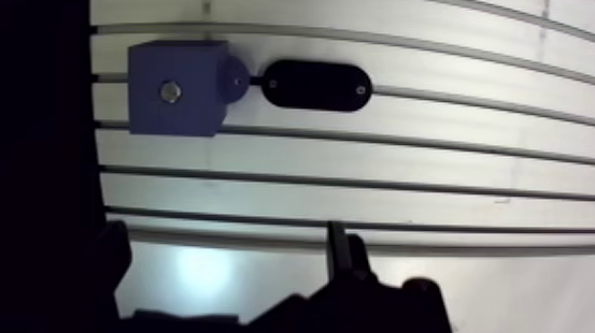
Looking at this photo, is the spot at column 254, row 62 farther from the camera than the spot at column 201, row 47? Answer yes or no. -> yes
Looking at this photo, is the spot at column 588, row 126 farther from the camera than the spot at column 532, row 294? Answer yes or no. -> no
Looking at this photo, is the spot at column 462, row 193 farther from the camera than the spot at column 181, row 85? Answer yes or no. -> yes
Could you estimate how far the spot at column 499, row 259 is from the camera, in cm? -> 45.6
If you stretched a string from the spot at column 532, row 294 straight to the spot at column 181, row 85, how long would it be, in cm? -> 50.6
